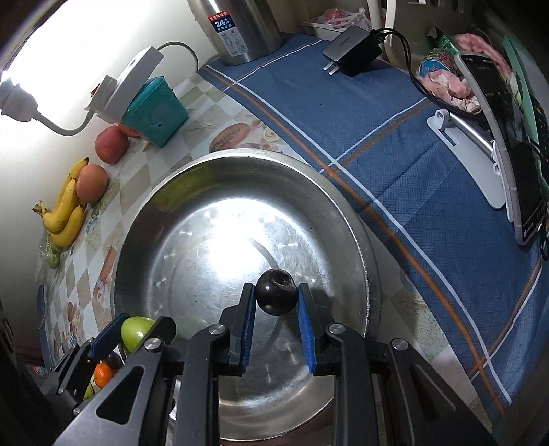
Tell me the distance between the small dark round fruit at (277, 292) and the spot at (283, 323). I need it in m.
0.05
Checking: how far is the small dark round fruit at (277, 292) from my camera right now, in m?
0.11
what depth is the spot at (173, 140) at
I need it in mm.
255
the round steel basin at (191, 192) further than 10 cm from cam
yes
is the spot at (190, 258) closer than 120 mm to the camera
no
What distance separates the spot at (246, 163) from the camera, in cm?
16
